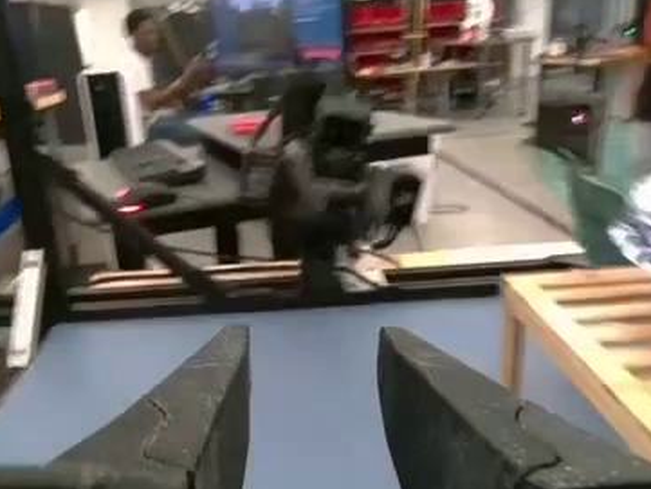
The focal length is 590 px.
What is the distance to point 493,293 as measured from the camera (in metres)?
0.81

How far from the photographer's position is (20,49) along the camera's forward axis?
65.7 cm

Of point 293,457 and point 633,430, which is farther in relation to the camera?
point 293,457

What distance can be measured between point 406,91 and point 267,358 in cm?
439.7

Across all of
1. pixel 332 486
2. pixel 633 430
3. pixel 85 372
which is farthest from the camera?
pixel 85 372

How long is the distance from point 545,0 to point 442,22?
77.8 centimetres

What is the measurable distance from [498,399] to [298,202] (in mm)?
506

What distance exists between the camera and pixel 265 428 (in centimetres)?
54.8

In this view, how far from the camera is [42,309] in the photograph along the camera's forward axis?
754 millimetres

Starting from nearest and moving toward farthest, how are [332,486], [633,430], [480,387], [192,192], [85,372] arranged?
[480,387] < [633,430] < [332,486] < [85,372] < [192,192]

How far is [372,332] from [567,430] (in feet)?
2.16

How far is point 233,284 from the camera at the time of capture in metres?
0.82

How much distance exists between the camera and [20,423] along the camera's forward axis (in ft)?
1.83

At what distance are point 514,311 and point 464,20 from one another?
15.404ft

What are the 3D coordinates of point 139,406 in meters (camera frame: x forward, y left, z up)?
(0.070, 0.023, -0.020)

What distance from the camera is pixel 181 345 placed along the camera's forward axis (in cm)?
70.6

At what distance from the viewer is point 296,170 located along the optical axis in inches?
22.62

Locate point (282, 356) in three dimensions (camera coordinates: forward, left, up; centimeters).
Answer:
(67.6, 5.2, -13.0)

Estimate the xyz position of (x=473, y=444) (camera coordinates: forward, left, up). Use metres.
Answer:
(0.071, -0.017, -0.024)

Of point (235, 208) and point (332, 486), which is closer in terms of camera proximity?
point (332, 486)

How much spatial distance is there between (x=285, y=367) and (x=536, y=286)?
0.32 meters

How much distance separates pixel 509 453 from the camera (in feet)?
0.21

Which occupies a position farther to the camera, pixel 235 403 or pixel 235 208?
pixel 235 208
